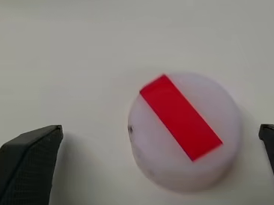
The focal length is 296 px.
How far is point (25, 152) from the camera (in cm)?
7.2
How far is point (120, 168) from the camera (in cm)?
10.4
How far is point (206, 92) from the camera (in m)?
0.099
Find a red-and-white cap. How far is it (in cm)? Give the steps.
Pixel: (184, 128)
Edges: (184, 72), (184, 191)
Size in the image = 191 - 72 = 119 px
Real size ≈ 4.0 cm
Distance from the camera = focal length × real size / size in the image = 296 × 4.0 / 119 = 9.9 cm
